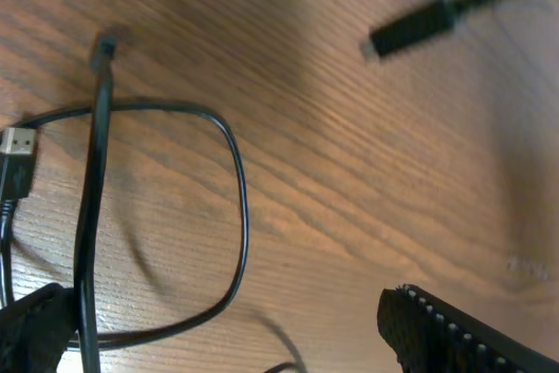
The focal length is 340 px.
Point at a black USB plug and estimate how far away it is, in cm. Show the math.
Pixel: (15, 162)
Endpoints: (9, 200), (21, 128)
Apparent size = √((21 − 9)² + (200 − 128)²) = 73 px
Real size ≈ 3.4 cm
Depth = focal length × real size / apparent size = 340 × 3.4 / 73 = 15.8 cm
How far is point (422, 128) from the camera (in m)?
0.271
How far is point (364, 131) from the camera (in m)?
0.246
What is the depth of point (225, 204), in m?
0.208
